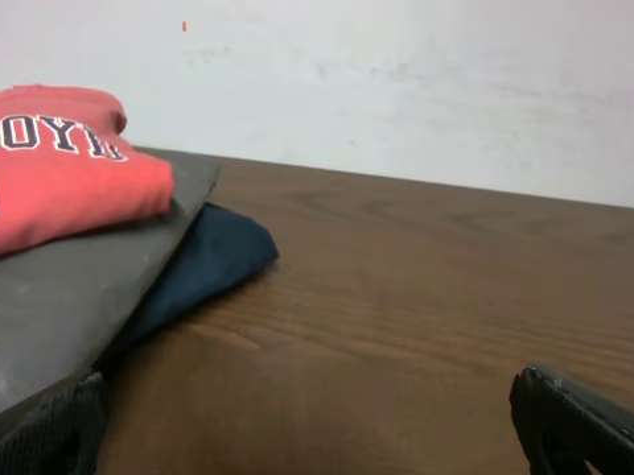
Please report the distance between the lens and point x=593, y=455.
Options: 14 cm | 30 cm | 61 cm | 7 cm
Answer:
7 cm
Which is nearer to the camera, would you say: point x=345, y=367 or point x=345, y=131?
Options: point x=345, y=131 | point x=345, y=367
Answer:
point x=345, y=367
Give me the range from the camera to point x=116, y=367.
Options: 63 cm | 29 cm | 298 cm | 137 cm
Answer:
29 cm
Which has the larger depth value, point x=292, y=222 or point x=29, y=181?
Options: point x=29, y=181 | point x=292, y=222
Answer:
point x=292, y=222
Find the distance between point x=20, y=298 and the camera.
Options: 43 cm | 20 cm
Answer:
20 cm
